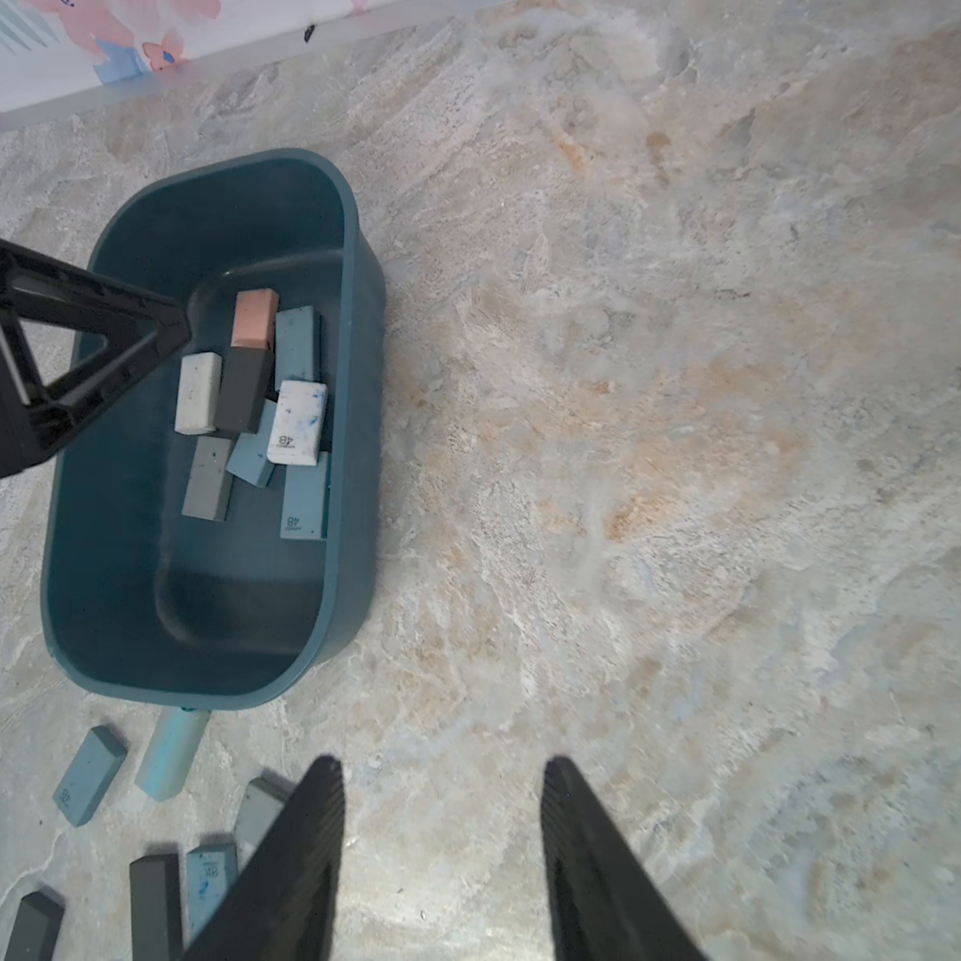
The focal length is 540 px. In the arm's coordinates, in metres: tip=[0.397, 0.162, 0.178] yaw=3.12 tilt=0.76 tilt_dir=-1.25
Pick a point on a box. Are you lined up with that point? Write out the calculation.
Box: at (211, 665)
Going straight down, the gripper lands at: (558, 687)
Gap right in the picture: about -0.171 m
Gap up in the picture: about 0.005 m
Picture right, in the arm's axes = (cos(yaw), sin(yaw)) = (cos(3.12), sin(3.12)) = (-1.000, 0.022)
Picture up, in the arm's axes = (-sin(yaw), cos(yaw)) = (-0.022, -1.000)
Move = gap right * picture right + gap up * picture up = -0.171 * (-1.000, 0.022) + 0.005 * (-0.022, -1.000) = (0.171, -0.009) m
New position = tip + move = (0.397, 0.162) + (0.171, -0.009) = (0.568, 0.153) m
Distance to move = sqrt(0.171^2 + (-0.009)^2) = 0.171 m
Lined up (within 0.02 m)? 0.171 >= 0.02, so no
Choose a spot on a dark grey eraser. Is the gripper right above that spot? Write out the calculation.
Dark grey eraser: at (240, 392)
Going straight down, the gripper lands at: (558, 687)
Gap right in the picture: about -0.165 m
Gap up in the picture: about 0.141 m
Picture right, in the arm's axes = (cos(yaw), sin(yaw)) = (cos(3.12), sin(3.12)) = (-1.000, 0.022)
Picture up, in the arm's axes = (-sin(yaw), cos(yaw)) = (-0.022, -1.000)
Move = gap right * picture right + gap up * picture up = -0.165 * (-1.000, 0.022) + 0.141 * (-0.022, -1.000) = (0.162, -0.145) m
New position = tip + move = (0.397, 0.162) + (0.162, -0.145) = (0.559, 0.017) m
Distance to move = sqrt(0.162^2 + (-0.145)^2) = 0.217 m
Lined up (within 0.02 m)? 0.217 >= 0.02, so no
